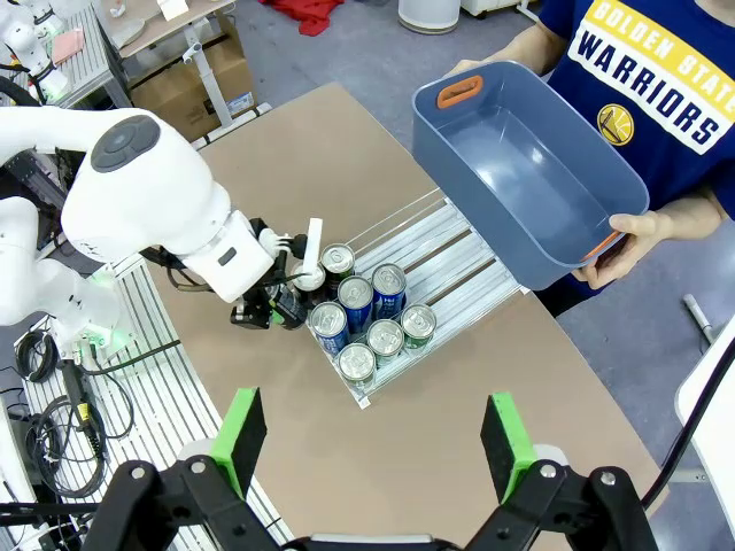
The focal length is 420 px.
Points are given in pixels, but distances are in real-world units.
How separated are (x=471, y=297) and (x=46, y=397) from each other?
3.408 feet

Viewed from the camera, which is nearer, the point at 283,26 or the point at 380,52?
the point at 380,52

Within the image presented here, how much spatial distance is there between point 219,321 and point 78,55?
64.07 inches

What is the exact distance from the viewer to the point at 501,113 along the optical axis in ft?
1.92

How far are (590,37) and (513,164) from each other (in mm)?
234

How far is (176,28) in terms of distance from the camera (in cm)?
127.6

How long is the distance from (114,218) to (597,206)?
593 mm

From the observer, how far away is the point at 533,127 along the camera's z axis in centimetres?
55.8

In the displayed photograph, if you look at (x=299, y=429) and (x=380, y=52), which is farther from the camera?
(x=380, y=52)

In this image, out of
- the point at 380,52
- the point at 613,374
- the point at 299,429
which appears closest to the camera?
the point at 299,429

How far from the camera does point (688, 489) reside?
134.3cm

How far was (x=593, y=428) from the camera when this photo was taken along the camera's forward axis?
2.098 ft

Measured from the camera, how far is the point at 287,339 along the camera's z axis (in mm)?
718

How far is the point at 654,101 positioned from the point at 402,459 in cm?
66.5

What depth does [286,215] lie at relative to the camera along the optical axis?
809mm

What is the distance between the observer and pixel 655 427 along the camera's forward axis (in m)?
1.48

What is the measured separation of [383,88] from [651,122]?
1.87m

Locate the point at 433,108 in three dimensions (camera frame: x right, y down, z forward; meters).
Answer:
(0.093, -0.247, 0.536)

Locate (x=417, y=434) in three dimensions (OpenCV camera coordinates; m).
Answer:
(0.084, 0.246, 0.653)

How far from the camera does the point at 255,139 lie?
0.89m

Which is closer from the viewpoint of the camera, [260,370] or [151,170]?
[151,170]

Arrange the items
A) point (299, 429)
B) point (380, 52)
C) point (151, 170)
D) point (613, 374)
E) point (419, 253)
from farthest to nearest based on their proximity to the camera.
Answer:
point (380, 52) > point (613, 374) > point (419, 253) > point (299, 429) > point (151, 170)

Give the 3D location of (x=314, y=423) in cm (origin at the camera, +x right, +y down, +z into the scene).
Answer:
(-8.7, 22.9, 66.4)
